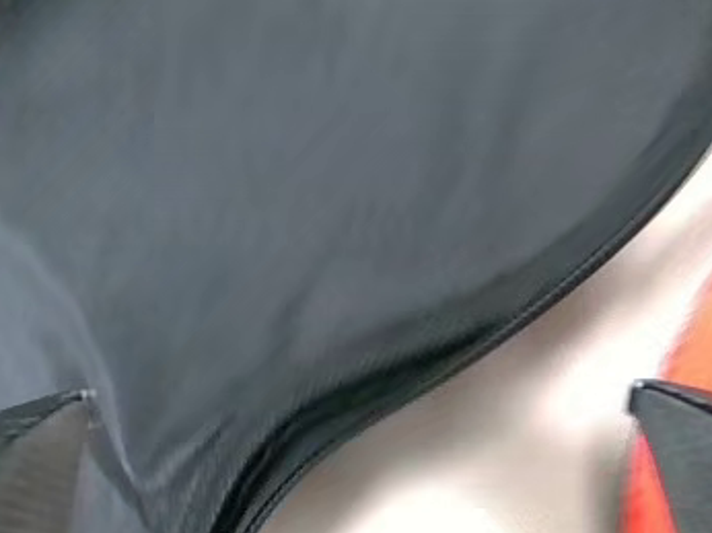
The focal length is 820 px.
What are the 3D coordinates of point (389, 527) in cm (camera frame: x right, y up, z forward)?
(0.7, -5.3, 16.1)

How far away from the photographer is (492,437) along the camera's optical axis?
0.543 ft

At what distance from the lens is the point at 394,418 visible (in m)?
0.167

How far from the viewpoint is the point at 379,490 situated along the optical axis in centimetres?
16.3

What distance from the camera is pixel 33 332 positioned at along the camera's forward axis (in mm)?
185

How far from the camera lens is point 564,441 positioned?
0.539ft

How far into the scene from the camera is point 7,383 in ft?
0.592

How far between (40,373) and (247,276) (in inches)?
2.10

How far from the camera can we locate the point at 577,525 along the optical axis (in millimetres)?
159

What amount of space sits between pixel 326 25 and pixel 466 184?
5.6 centimetres

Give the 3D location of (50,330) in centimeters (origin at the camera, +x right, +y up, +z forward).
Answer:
(-7.2, -1.5, 18.4)

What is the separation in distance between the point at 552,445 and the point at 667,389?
0.066m

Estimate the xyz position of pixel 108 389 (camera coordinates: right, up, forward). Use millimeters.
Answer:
(-55, -27, 175)

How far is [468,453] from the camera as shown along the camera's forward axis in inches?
6.49

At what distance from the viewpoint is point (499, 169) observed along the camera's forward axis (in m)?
0.181
